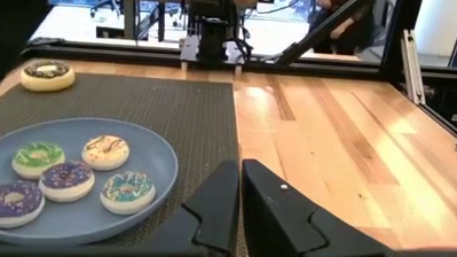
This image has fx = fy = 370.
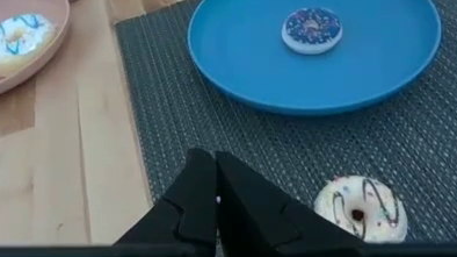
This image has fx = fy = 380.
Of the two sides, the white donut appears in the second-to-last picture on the left.
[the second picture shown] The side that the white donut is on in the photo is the left.
